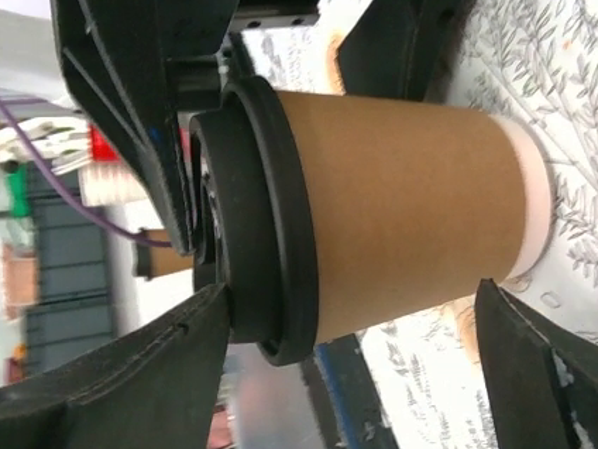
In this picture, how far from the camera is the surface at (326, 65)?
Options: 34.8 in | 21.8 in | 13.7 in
13.7 in

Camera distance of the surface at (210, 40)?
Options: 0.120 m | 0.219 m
0.219 m

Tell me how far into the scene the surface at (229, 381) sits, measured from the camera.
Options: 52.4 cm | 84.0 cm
84.0 cm

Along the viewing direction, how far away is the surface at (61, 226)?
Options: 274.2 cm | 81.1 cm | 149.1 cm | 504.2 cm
274.2 cm

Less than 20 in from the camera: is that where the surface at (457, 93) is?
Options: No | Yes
Yes

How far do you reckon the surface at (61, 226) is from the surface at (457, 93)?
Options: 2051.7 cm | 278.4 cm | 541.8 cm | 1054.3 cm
278.4 cm

